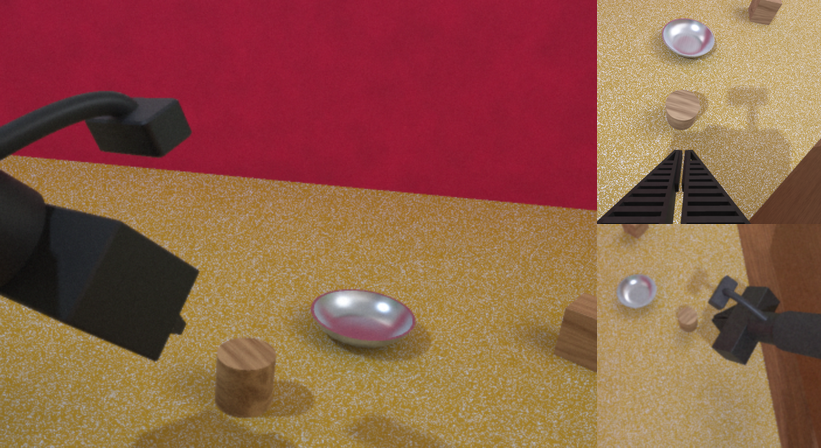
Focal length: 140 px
Q1. Please report the distance between the lens and the cylinder at column 682, row 109. (Unit: millimeters)
A1. 192

Q2. How far is the cube at column 763, row 11 away from the cylinder at column 682, row 109, in millimeters?
A2. 336

Q3. What margin of depth does the spot at pixel column 813, row 183 have over the cube at column 763, row 11, in millimeters?
A3. 404

Q4. So which is further, the spot at pixel column 786, row 166 or the bowl at column 688, row 37?
A4. bowl at column 688, row 37

